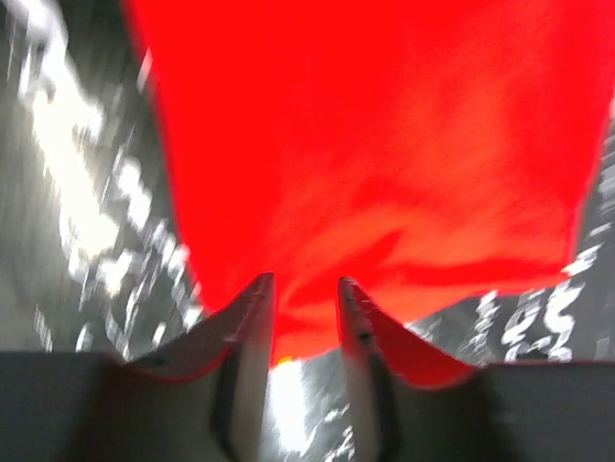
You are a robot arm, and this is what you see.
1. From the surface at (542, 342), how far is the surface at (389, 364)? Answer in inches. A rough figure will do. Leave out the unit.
14
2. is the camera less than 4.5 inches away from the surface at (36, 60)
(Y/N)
N
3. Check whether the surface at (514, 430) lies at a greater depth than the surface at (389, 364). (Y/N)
N
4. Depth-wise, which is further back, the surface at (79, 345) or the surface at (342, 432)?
surface at (342, 432)
